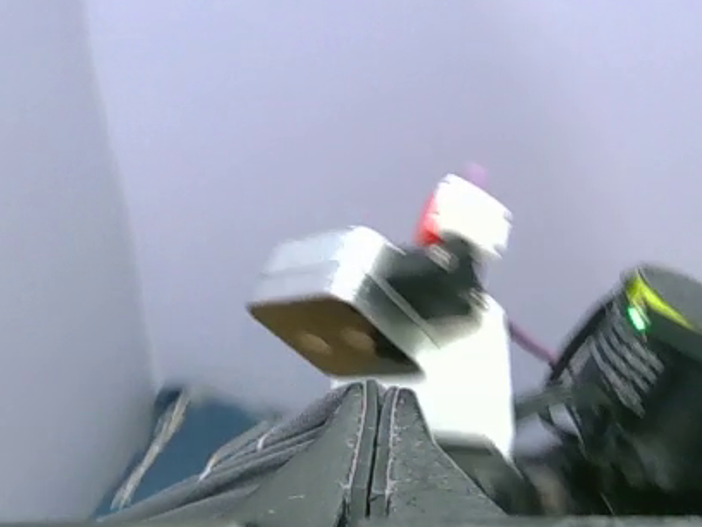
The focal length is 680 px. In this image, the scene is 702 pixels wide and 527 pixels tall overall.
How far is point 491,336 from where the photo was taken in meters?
0.189

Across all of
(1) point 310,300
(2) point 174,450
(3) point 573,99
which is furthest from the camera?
(2) point 174,450

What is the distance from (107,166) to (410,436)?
686mm

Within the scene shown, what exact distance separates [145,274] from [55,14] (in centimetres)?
27.6

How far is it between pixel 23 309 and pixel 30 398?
9.0 centimetres

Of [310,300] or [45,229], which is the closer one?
[310,300]

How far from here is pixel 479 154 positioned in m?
0.624

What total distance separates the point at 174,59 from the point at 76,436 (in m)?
0.404

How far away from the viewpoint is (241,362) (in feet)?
2.645

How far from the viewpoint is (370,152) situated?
2.139ft

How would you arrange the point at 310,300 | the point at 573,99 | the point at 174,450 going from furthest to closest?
the point at 174,450 → the point at 573,99 → the point at 310,300

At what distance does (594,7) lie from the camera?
54.6cm

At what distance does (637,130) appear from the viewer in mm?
577

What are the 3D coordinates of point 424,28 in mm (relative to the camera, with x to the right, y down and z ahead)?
(64, -200, 590)

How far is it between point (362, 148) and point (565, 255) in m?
0.221

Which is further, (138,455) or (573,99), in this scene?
(138,455)

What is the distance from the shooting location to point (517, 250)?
0.653m

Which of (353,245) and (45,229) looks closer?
(353,245)

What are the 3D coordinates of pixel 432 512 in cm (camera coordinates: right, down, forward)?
(1.0, 2.9, 7.6)

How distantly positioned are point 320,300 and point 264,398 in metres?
0.672

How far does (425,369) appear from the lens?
0.582 feet

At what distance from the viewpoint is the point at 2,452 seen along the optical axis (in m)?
0.631

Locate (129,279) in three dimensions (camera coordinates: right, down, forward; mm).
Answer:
(-250, 20, 792)
